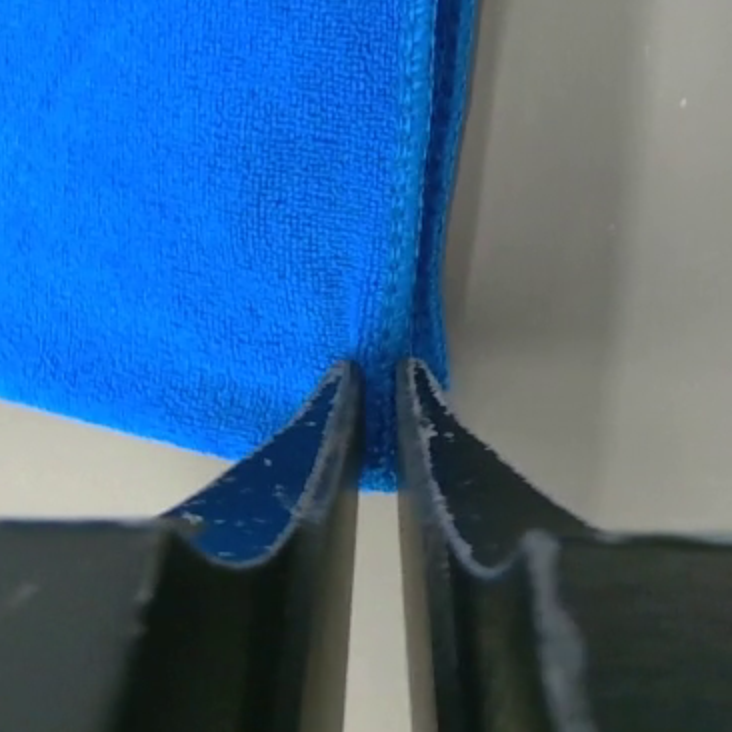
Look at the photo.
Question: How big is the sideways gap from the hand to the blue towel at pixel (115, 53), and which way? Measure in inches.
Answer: Left: 2.0 inches

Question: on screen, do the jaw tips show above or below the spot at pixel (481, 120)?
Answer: Below

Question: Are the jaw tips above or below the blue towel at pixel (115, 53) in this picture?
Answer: Below

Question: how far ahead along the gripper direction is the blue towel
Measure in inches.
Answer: 2.0 inches

